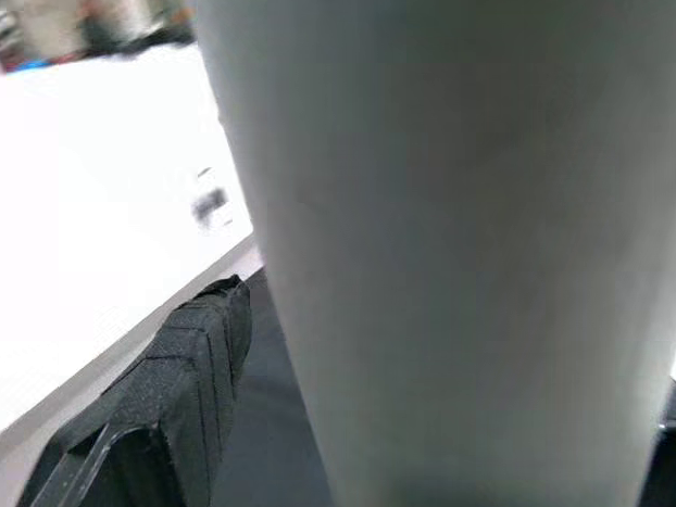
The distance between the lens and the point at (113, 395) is 6.3 centimeters.
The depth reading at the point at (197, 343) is 7.2 centimeters.
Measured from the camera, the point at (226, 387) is 8.0 centimeters away.
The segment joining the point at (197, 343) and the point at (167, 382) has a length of 0.9 centimeters.
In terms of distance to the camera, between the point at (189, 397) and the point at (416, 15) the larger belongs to the point at (189, 397).
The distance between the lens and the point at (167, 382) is 6.4 centimeters.
